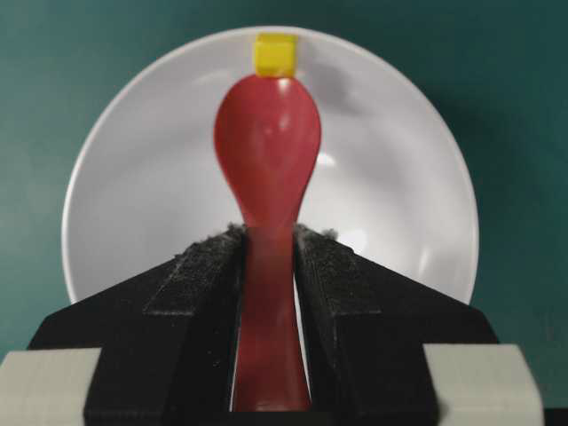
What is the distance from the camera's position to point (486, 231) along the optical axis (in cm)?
26.5

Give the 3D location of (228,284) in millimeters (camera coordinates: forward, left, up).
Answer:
(129, 12, -14)

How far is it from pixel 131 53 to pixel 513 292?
21.9 cm

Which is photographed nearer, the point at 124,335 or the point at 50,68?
the point at 124,335

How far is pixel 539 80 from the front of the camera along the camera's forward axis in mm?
265

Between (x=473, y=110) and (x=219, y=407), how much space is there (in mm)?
201

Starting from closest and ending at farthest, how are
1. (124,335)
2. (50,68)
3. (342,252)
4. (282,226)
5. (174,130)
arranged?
(124,335)
(342,252)
(282,226)
(174,130)
(50,68)

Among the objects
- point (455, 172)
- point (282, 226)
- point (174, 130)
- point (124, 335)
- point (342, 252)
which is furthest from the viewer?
point (174, 130)

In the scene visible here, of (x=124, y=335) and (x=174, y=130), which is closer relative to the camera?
(x=124, y=335)

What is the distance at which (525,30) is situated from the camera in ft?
0.878

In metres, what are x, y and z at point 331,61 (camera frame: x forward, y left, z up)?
(0.211, -0.019, 0.059)

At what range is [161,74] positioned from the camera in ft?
0.721

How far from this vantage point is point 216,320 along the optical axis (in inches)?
4.70

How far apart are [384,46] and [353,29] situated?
17mm

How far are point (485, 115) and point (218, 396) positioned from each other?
20.0cm

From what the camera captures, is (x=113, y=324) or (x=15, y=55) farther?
(x=15, y=55)

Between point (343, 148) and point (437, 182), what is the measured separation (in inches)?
1.95

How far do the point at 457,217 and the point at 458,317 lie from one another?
121 millimetres

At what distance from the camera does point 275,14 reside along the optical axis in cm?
28.5

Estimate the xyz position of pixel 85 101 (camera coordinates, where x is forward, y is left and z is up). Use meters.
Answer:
(0.296, 0.100, 0.062)

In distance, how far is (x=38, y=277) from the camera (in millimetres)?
295

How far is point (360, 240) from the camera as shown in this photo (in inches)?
9.86

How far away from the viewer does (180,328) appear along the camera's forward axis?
0.088 metres
